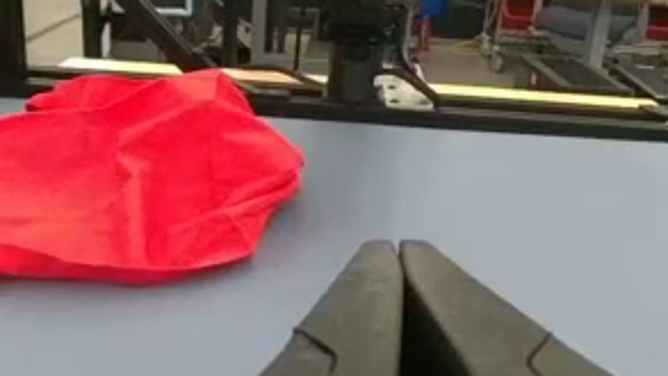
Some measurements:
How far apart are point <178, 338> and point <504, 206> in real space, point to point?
~28.6 cm
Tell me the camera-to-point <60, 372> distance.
~36.7 cm
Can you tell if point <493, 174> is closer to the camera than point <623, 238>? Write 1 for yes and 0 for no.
0
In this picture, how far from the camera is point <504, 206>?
~57.4 cm
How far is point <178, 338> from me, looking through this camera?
~39.8 cm
